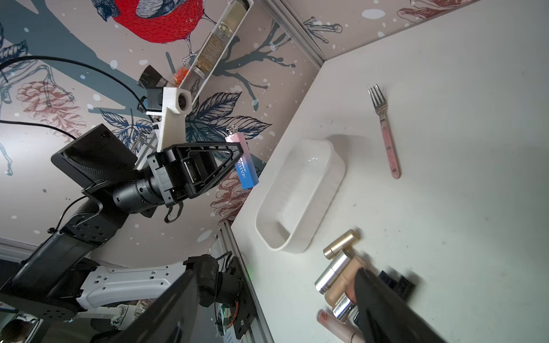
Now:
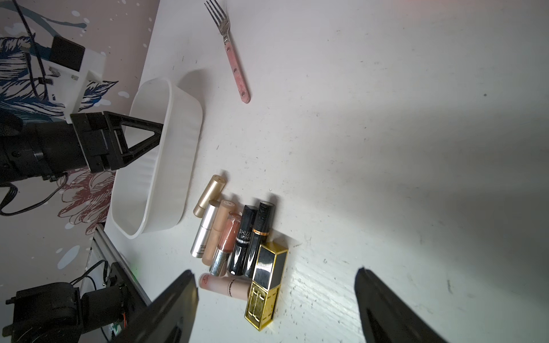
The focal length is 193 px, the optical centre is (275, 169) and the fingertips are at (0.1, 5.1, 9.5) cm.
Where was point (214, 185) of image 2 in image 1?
[349, 238]
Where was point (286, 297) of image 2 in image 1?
out of view
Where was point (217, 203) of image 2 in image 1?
[348, 254]
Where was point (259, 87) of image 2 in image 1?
[411, 167]
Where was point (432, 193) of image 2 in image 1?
out of view
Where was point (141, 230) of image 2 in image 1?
[281, 248]
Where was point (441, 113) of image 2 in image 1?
out of view
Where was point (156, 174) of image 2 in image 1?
[303, 212]
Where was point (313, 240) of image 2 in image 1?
out of view
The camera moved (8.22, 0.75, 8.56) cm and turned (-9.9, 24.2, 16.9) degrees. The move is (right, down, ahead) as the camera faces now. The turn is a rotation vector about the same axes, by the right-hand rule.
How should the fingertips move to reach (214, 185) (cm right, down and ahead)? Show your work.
In image 1: (349, 238)
Lens distortion: small
With the camera's turn undone = (349, 238) rotated by (9.9, -24.2, -16.9) degrees = (274, 188)
Parallax in x = 274 - 214 = 60 px
Pixels from centre = 274 - 275 = -1 px
Depth = (focal length * move right - pixels from centre * move ahead) / parallax = (193 * 8.22 - (-1) * 8.56) / 60 = (1586.46 - (-8.56)) / 60 = 1595.02 / 60 = 26.6 cm
Right of the camera = (x - centre x) * depth / focal length = (214 - 275) * 26.6 / 193 = -8.4 cm
Down from the camera = (y - centre y) * depth / focal length = (185 - 169) * 26.6 / 193 = 2.2 cm
From the fingertips = (right, down, depth) - fingertips = (-8.4, 2.2, 26.6) - (0.1, 5.1, 9.5) = (-8.5, -2.9, 17.1) cm
Between the fingers? no
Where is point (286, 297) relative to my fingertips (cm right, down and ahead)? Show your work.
In image 1: out of view, so can't triangulate
Estimated depth ~ 20.4 cm
Right of the camera ~ 1.2 cm
Down from the camera ~ 12.6 cm
From the fingertips = (right, down, depth) - fingertips = (1.2, 12.6, 20.4) - (0.1, 5.1, 9.5) = (1.1, 7.5, 10.9) cm
Between the fingers? no
